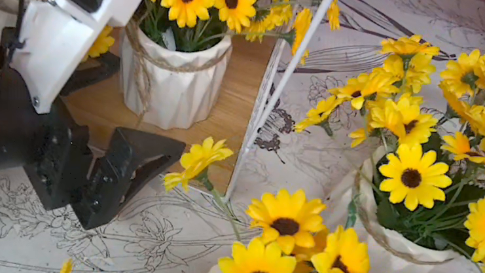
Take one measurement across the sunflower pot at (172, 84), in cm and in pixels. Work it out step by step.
Actual size ≈ 8.2 cm
Edge pixels: (120, 72), (220, 85)
Size in pixels = √((220 - 120)² + (85 - 72)²) = 101 px
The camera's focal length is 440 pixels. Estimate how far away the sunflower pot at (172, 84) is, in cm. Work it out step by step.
Distance from the camera = focal length · actual size / size in pixels = 440 · 8.2 / 101 = 35.7 cm
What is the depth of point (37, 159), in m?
0.28
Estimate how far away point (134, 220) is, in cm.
35.2
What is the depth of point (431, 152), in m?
0.26
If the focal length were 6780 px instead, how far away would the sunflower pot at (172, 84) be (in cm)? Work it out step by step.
Distance from the camera = focal length · actual size / size in pixels = 6780 · 8.2 / 101 = 550.5 cm
